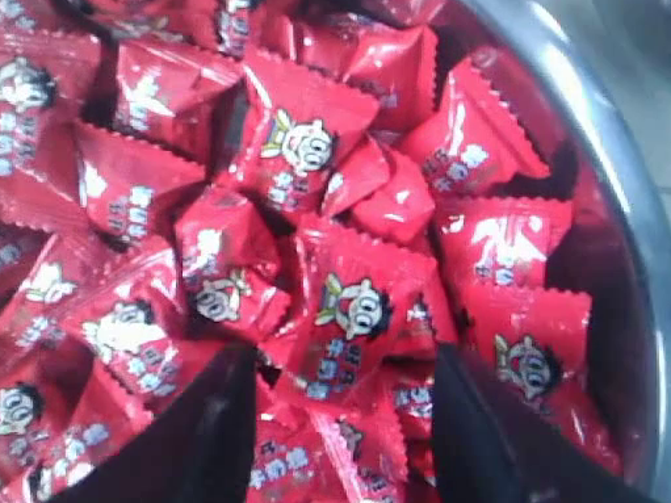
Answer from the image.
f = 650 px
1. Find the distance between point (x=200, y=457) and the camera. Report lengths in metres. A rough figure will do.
Around 0.08 metres.
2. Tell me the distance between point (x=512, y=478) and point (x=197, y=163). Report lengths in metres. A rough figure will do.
My estimate is 0.10 metres.
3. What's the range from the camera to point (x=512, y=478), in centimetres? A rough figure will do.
The camera is 8 centimetres from point (x=512, y=478).
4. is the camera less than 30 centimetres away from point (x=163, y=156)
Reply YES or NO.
YES.
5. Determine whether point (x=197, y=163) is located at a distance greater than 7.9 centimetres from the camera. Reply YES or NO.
YES.
